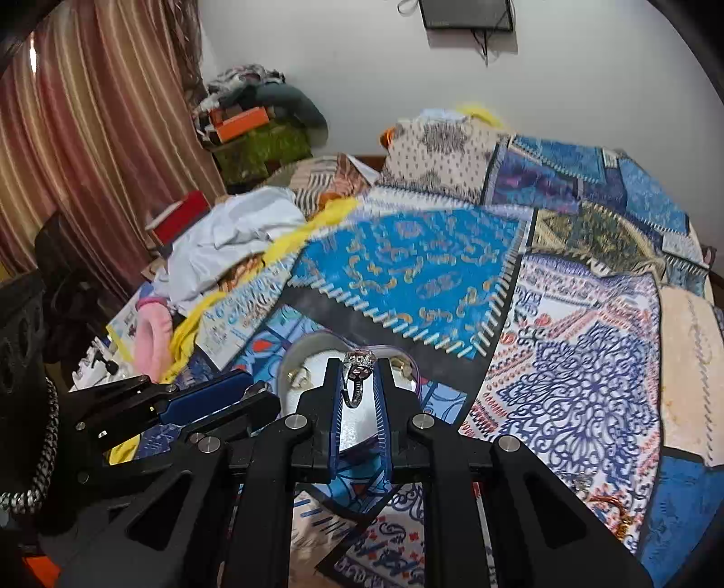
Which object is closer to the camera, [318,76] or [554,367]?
[554,367]

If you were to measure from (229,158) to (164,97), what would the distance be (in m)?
0.67

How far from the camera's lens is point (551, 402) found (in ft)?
0.42

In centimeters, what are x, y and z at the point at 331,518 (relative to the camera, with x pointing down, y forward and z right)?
(13.6, 13.4, -1.3)

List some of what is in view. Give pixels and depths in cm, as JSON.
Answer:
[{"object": "red box", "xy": [180, 216], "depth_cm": 96.0}, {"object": "tin", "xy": [294, 357], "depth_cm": 20.8}]

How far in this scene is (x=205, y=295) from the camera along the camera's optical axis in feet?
2.00

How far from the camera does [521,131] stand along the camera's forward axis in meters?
0.98

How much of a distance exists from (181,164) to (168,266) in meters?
1.10

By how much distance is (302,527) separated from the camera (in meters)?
0.13

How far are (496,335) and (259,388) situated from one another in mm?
187

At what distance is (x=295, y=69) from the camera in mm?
1232

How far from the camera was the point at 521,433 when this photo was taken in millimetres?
123

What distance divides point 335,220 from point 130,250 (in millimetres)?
1441

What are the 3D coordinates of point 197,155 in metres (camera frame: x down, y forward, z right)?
(-0.894, 1.377, -0.962)

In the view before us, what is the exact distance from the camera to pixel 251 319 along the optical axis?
0.31 meters

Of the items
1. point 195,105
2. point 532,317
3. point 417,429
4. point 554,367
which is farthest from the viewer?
point 195,105

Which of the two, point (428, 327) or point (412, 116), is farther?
point (412, 116)

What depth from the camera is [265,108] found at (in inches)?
47.15
